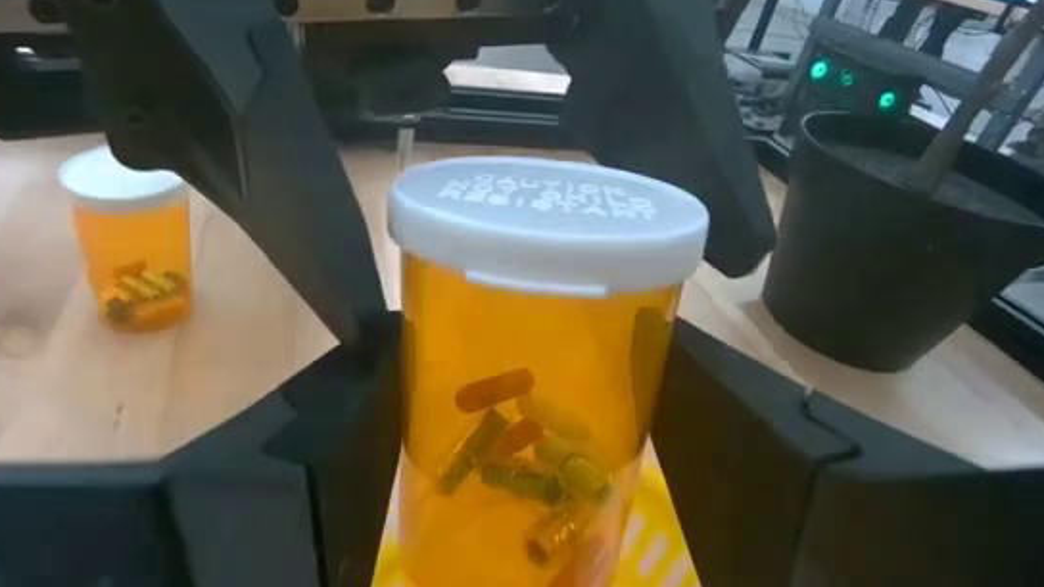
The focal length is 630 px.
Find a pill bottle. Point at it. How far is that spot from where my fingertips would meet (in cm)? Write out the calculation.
Where the fingertips would meet: pixel (524, 350), depth ≈ 10.9 cm
Pill bottle: pixel (545, 378), depth ≈ 8.3 cm
Forward = object depth - fingertip depth = 8.3 - 10.9 = -2.6 cm
Right of the fingertips ≈ 0.0 cm
Down from the fingertips ≈ -0.1 cm
Straight-line distance = √(forward² + right² + down²) = √((-2.6)² + 0.0² + (-0.1)²) = 2.6 cm
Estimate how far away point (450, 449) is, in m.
0.090
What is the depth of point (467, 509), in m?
0.091
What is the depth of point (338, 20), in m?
0.131
